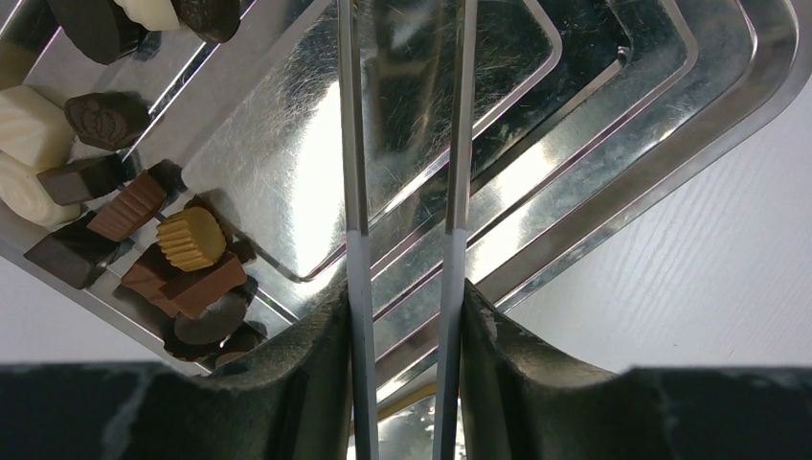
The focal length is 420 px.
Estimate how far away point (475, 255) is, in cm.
22.4
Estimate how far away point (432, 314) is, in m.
0.239
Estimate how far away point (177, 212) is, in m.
0.208
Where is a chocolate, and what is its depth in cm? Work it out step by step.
Position in the image: (108, 117)
Edge pixels: (107, 93), (107, 149)
Apparent size = 149 - 93 = 56 px
Actual size ≈ 2.4 cm
Depth = focal length × actual size / apparent size = 420 × 2.4 / 56 = 18.0 cm
